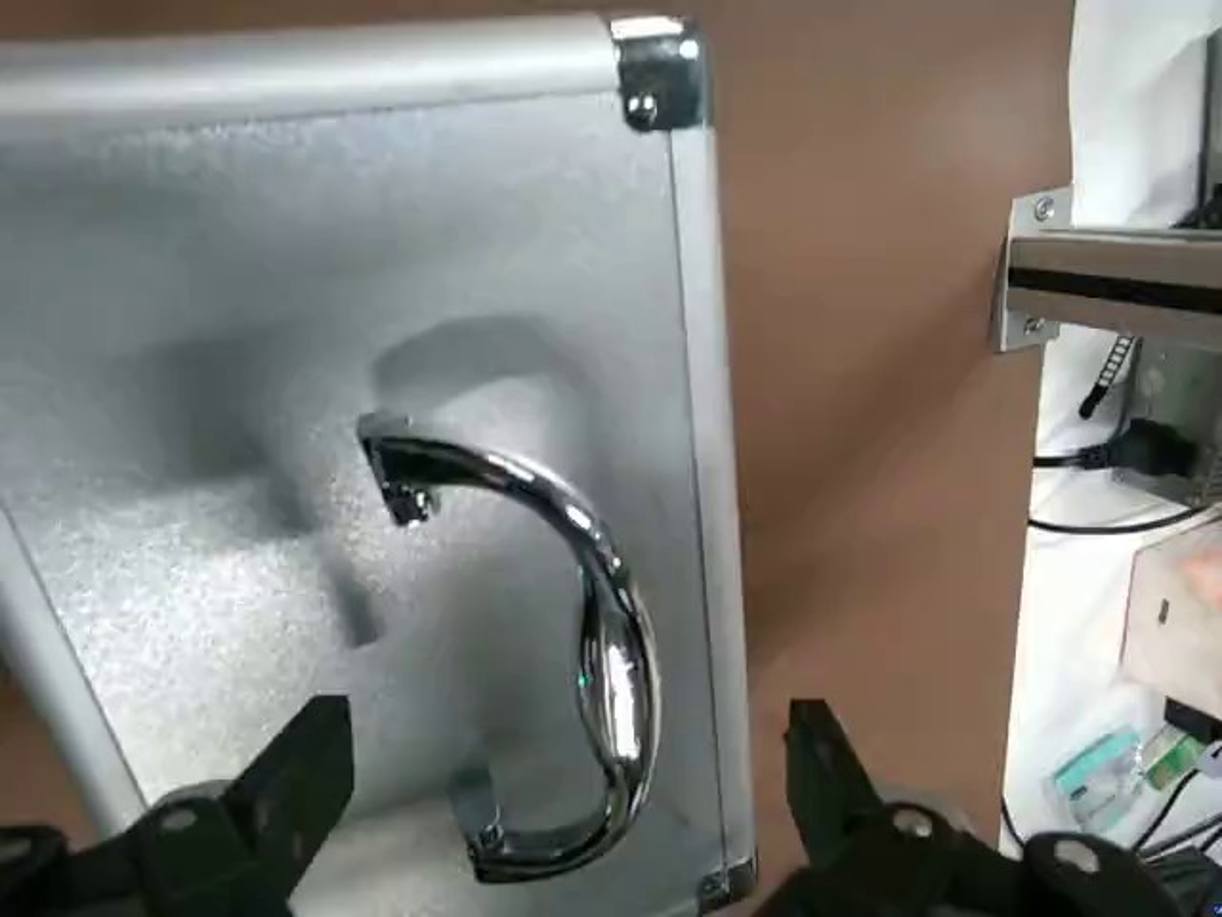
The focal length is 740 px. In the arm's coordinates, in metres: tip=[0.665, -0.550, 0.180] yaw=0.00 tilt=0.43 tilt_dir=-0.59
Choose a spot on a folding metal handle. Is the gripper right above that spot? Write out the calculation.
Folding metal handle: at (594, 633)
Going straight down, the gripper lands at: (550, 658)
Offset right in the picture: about 0.007 m
Offset up in the picture: about 0.013 m
Picture right, in the arm's axes = (cos(yaw), sin(yaw)) = (cos(0.00), sin(0.00)) = (1.000, 0.000)
Picture up, in the arm's axes = (-sin(yaw), cos(yaw)) = (0.000, 1.000)
Move = offset right * picture right + offset up * picture up = 0.007 * (1.000, 0.000) + 0.013 * (0.000, 1.000) = (0.007, 0.013) m
Target = tip + move = (0.665, -0.550) + (0.007, 0.013) = (0.672, -0.537) m
Length of the move = sqrt(0.007^2 + 0.013^2) = 0.015 m
Lined up (within 0.02 m)? 0.015 < 0.02, so yes
